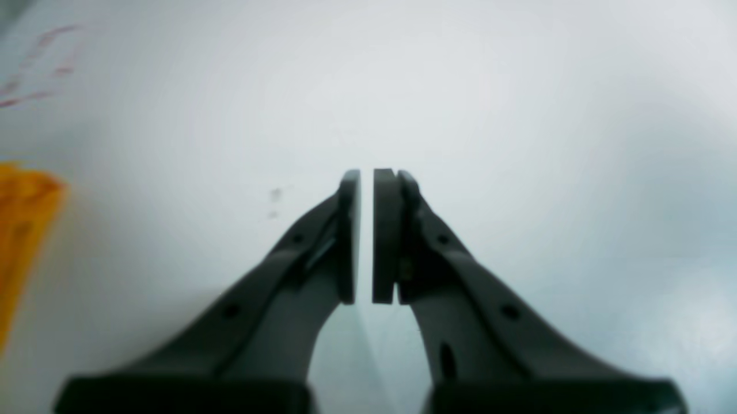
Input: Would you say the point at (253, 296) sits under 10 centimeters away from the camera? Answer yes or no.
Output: Yes.
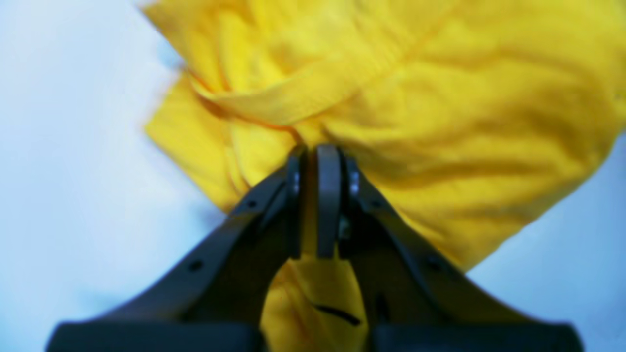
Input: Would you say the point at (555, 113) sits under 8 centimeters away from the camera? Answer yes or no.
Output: No.
